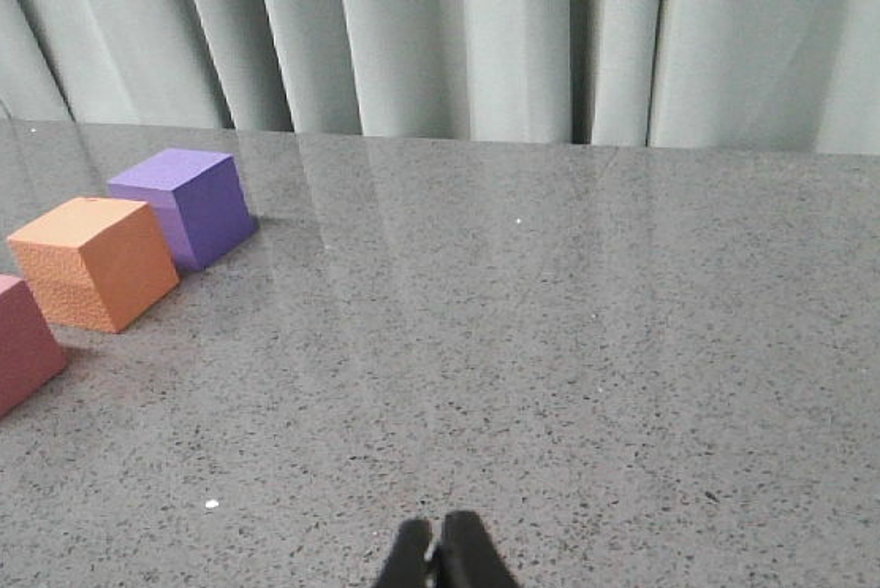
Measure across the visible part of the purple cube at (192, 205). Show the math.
Real size ≈ 8.3 cm
Edge pixels: (155, 153), (225, 251)
Size in pixels = √((225 − 155)² + (251 − 153)²) = 120 px
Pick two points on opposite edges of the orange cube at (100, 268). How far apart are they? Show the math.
Real size ≈ 8.8 cm
Edge pixels: (68, 201), (127, 324)
Size in pixels = √((127 − 68)² + (324 − 201)²) = 136 px
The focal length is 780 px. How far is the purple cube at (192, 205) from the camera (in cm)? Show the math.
Depth = focal length × real size / size in pixels = 780 × 8.3 / 120 = 54.0 cm
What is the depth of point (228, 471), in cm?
36.2
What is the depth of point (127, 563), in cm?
32.4
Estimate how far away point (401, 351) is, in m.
0.424
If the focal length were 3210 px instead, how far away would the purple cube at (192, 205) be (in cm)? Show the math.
Depth = focal length × real size / size in pixels = 3210 × 8.3 / 120 = 222.0 cm
